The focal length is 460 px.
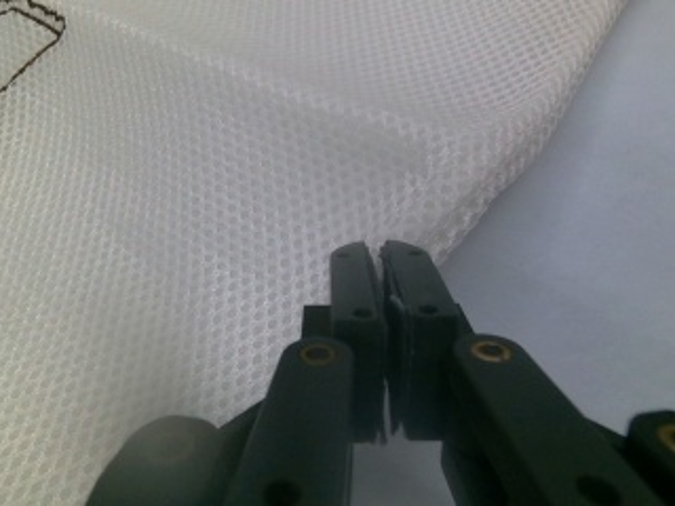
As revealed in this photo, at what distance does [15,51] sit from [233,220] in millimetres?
155

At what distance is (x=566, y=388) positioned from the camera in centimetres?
12.1

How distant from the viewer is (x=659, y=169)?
147 millimetres

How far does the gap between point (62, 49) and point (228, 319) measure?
0.540 ft

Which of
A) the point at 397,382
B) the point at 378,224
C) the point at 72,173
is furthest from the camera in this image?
the point at 72,173

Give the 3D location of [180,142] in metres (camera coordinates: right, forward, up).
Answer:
(-0.057, 0.165, 0.040)

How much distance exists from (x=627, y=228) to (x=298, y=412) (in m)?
0.127

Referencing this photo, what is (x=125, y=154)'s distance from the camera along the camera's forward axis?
0.171 meters

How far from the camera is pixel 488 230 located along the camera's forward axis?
141 mm

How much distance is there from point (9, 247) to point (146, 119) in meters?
0.067

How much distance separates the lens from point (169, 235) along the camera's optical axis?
14.2 cm

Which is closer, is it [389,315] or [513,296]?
[389,315]

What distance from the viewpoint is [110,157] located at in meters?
0.172

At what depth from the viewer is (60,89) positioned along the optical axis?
192 millimetres

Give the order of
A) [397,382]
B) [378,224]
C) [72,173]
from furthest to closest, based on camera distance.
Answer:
[72,173] → [378,224] → [397,382]

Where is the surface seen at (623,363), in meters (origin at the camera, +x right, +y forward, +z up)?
(0.077, 0.122, -0.030)

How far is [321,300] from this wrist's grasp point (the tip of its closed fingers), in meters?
0.013

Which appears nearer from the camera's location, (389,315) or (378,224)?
(389,315)

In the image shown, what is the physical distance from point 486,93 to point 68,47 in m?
0.178

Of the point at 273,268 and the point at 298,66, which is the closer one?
the point at 273,268

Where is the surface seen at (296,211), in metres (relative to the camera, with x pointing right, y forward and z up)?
(-0.012, 0.135, 0.012)

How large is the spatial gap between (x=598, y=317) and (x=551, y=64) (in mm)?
90

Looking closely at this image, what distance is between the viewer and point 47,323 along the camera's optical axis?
131 millimetres

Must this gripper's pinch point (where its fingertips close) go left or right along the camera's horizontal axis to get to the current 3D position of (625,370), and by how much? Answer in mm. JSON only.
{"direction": "right", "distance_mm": 69}

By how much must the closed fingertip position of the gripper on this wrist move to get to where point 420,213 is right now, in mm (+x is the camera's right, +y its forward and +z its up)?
(14, 8, 17)

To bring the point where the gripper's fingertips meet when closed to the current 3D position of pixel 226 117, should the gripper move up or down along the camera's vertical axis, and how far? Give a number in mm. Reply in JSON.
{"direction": "up", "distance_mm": 55}

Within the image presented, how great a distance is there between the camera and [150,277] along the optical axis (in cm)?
13.3
